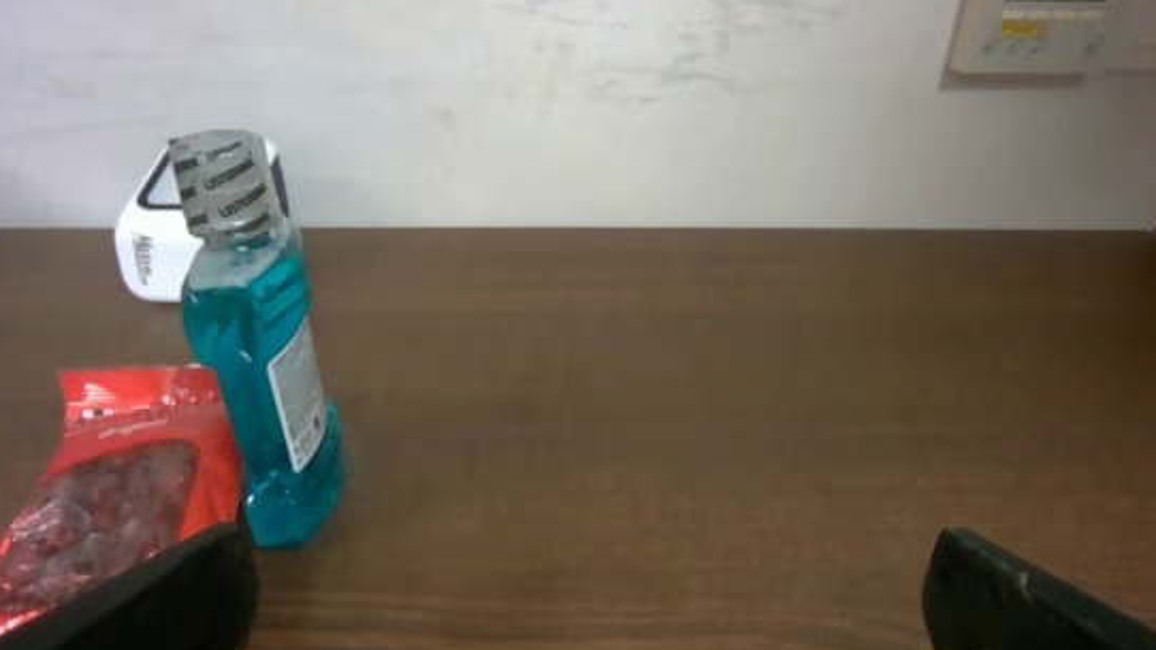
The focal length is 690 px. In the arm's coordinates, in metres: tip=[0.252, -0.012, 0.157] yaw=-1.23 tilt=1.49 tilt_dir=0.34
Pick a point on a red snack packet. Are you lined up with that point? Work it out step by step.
Red snack packet: pixel (139, 480)
Where the gripper would land if lowered straight down: below the image
Gap right in the image ≈ -0.188 m
Gap up in the image ≈ 0.151 m
Image right, in the arm's axes = (cos(yaw), sin(yaw)) = (cos(-1.23), sin(-1.23)) = (0.334, -0.942)
Image up, in the arm's axes = (-sin(yaw), cos(yaw)) = (0.942, 0.334)
Move = gap right * image right + gap up * image up = -0.188 * (0.334, -0.942) + 0.151 * (0.942, 0.334) = (0.079, 0.228) m
Goal = tip + move = (0.252, -0.012) + (0.079, 0.228) = (0.331, 0.216) m
Distance to move = sqrt(0.079^2 + 0.228^2) = 0.241 m
Lined up (within 0.02 m)? 0.241 >= 0.02, so no
